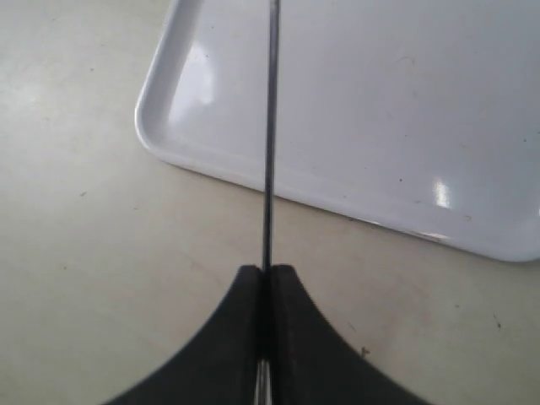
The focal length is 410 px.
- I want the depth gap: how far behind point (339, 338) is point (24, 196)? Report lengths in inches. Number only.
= 8.2
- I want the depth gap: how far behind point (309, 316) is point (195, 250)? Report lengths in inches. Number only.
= 6.8
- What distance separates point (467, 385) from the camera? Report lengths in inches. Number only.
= 8.7
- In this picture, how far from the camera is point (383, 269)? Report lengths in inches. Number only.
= 9.4
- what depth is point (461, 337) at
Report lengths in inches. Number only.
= 8.9
